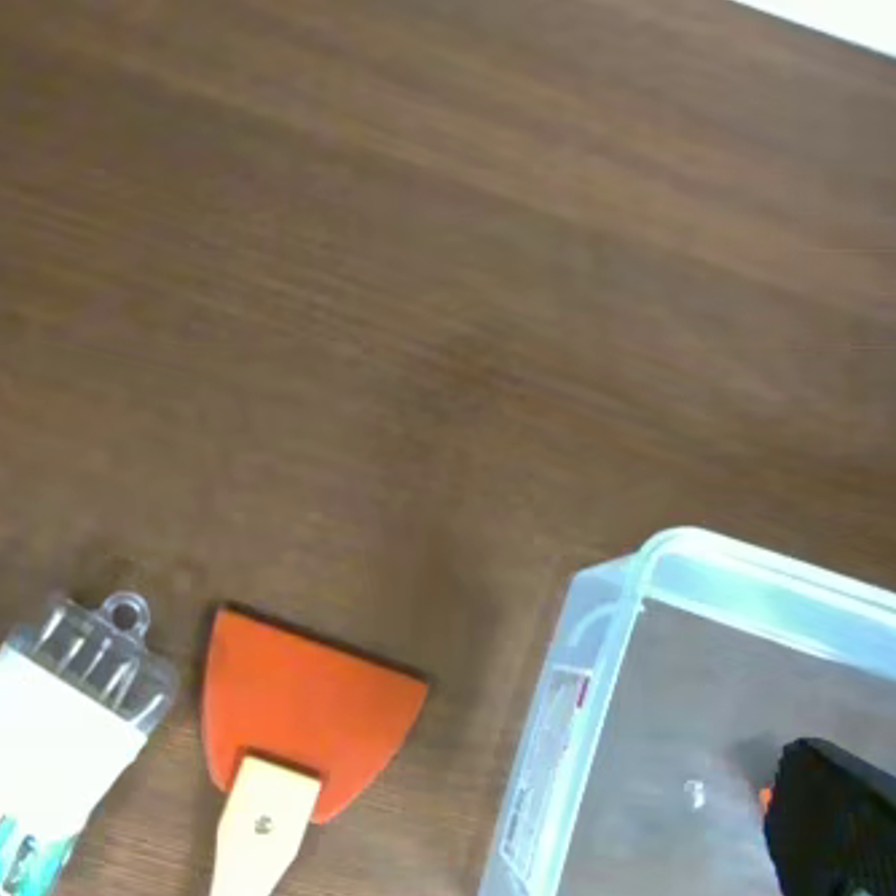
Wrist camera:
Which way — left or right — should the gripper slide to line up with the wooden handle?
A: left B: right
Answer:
A
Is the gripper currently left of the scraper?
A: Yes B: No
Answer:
B
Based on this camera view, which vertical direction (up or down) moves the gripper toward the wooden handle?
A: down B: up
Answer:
A
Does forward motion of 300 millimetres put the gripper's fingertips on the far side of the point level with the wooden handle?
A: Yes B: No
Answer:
A
